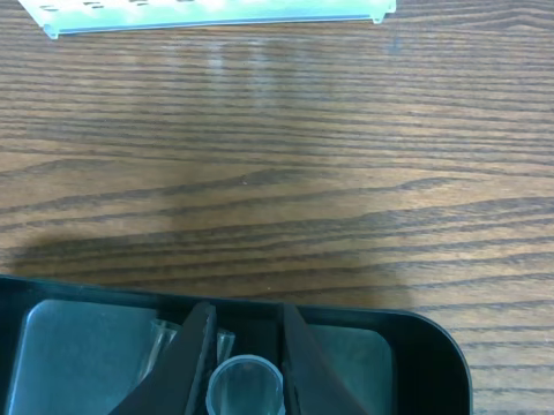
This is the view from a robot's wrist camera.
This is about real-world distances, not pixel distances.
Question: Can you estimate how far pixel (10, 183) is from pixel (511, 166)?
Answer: ~24.3cm

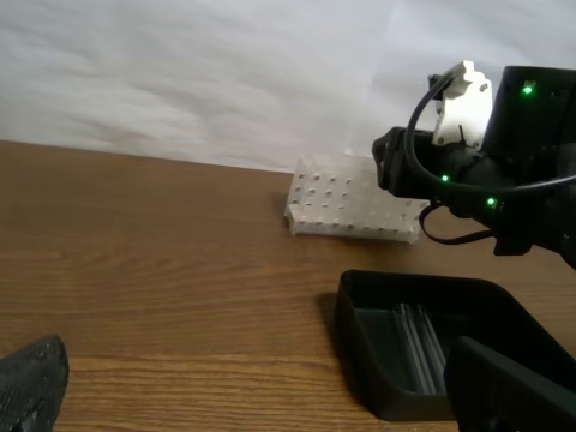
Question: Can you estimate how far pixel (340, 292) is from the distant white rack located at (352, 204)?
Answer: ~17.4cm

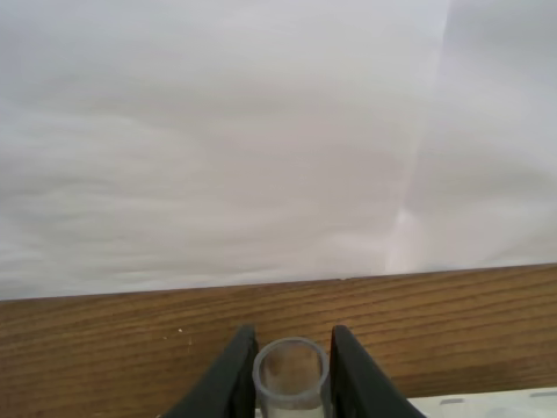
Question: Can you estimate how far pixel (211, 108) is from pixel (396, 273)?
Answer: ~17.8cm

